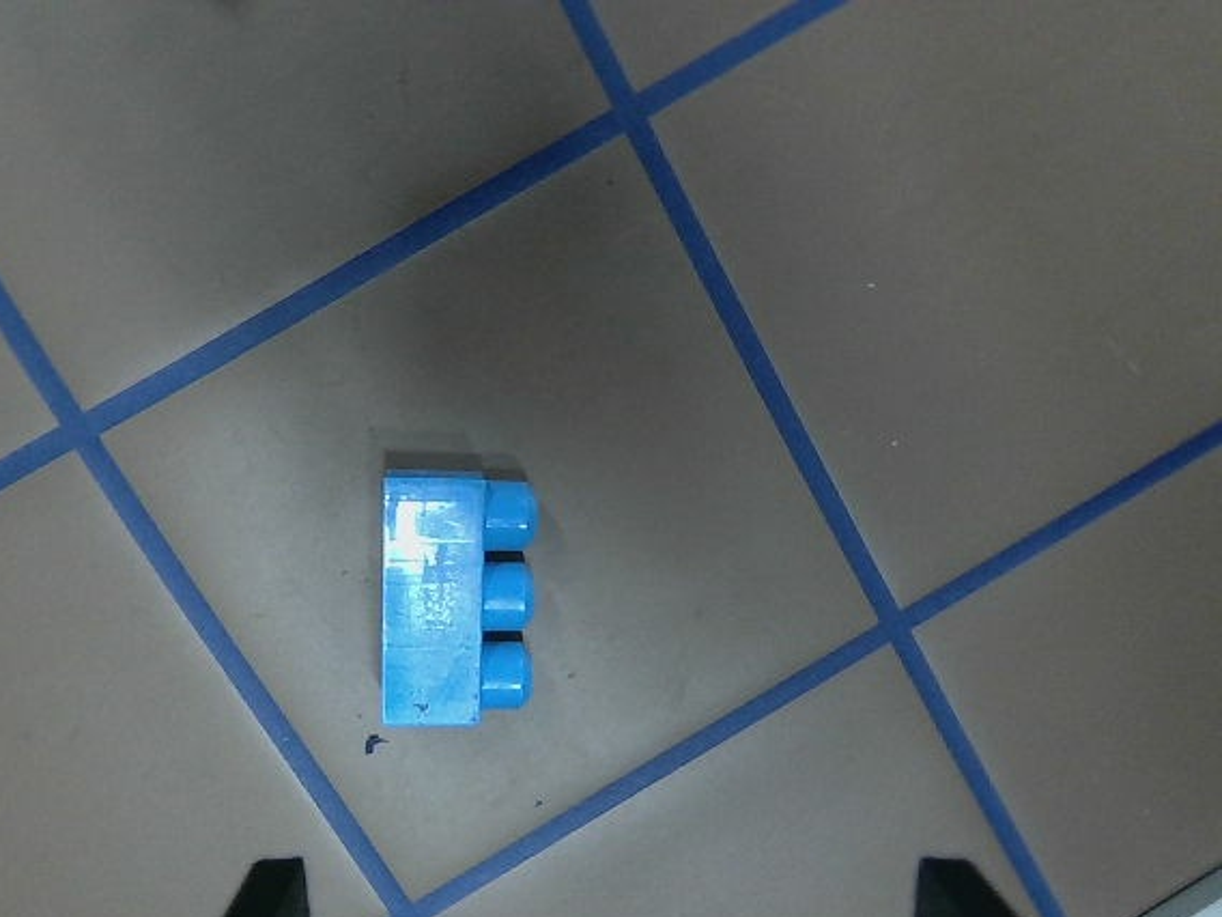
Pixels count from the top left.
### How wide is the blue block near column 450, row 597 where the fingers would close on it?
about 5.6 cm

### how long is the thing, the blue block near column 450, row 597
about 9.5 cm

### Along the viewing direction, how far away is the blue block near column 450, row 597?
about 37.0 cm

